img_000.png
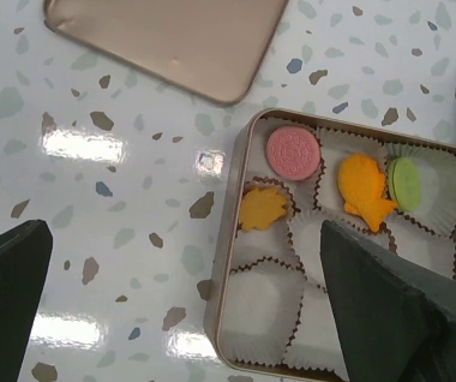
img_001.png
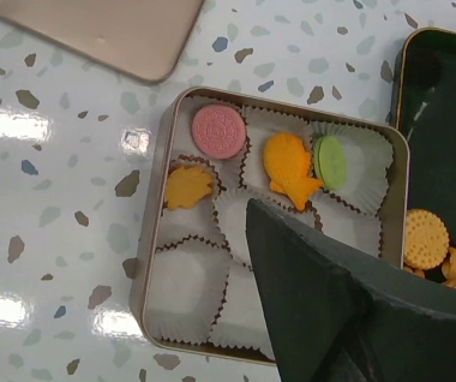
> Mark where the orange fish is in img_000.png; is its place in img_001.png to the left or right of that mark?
left
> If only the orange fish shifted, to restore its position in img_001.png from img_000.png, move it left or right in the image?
left
